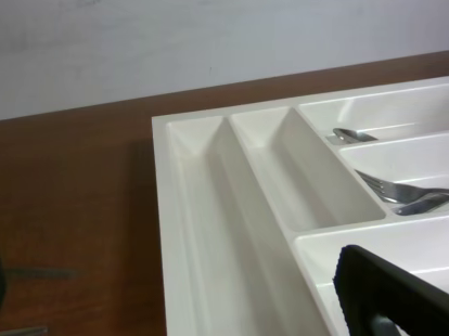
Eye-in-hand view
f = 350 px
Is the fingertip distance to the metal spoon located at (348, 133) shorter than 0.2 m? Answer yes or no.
no

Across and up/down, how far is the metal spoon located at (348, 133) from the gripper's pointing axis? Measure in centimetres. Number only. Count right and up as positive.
[22.2, -11.3]

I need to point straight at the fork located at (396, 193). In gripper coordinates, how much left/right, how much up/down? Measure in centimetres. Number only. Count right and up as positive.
[21.8, -12.3]

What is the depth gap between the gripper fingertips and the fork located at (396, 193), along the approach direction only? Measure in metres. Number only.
0.213

